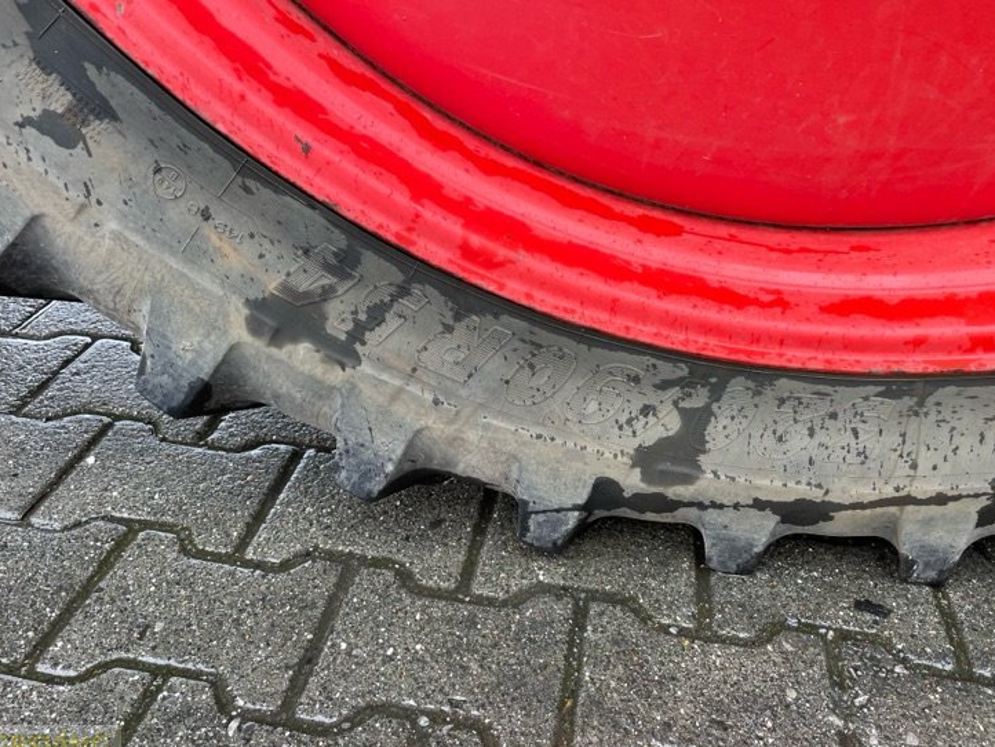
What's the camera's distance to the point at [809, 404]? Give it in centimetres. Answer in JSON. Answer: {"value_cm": 92.0}
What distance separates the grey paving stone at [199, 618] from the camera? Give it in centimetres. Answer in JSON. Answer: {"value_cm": 94.1}
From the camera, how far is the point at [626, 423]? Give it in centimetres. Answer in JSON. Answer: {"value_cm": 93.8}
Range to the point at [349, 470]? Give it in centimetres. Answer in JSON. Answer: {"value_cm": 95.1}
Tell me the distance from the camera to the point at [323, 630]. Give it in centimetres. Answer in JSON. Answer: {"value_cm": 93.8}
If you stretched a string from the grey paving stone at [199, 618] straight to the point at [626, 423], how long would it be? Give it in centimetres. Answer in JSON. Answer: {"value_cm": 37.2}
